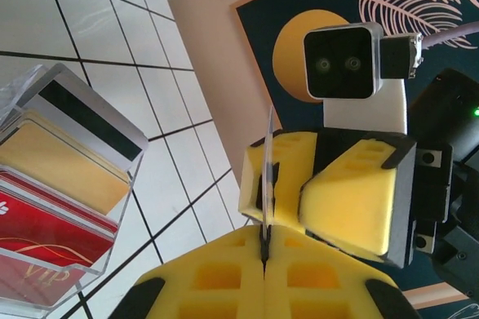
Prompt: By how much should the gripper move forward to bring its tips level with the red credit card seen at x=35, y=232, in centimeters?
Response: Close to 6.5 cm.

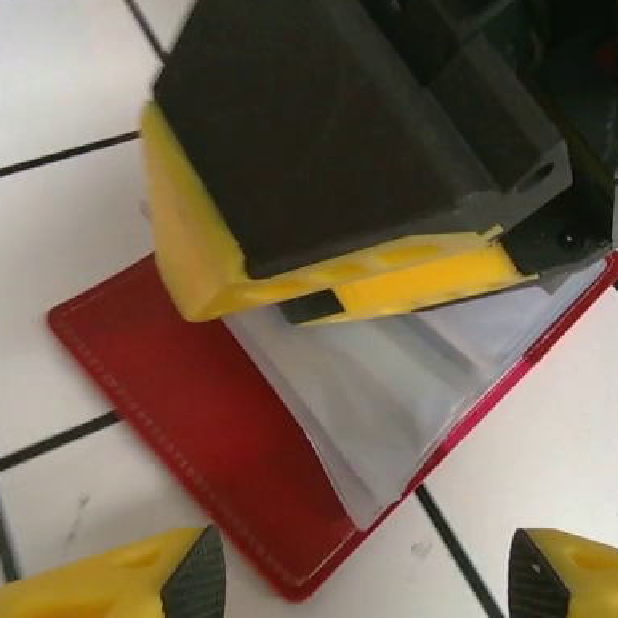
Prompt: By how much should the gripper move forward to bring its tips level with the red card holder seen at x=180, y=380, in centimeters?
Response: Close to 8.3 cm.

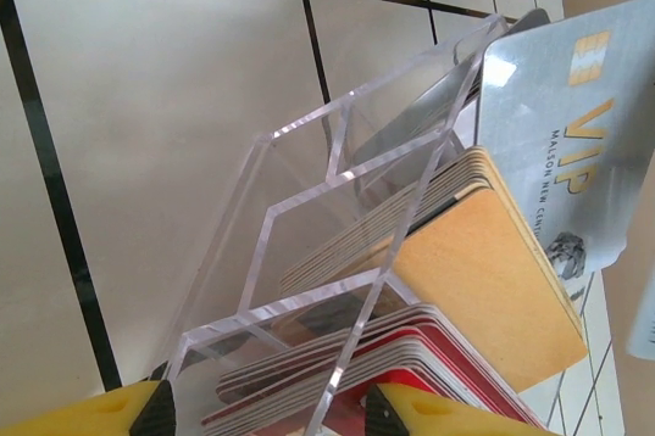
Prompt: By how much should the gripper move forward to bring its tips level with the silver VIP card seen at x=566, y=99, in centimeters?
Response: Close to 4.5 cm.

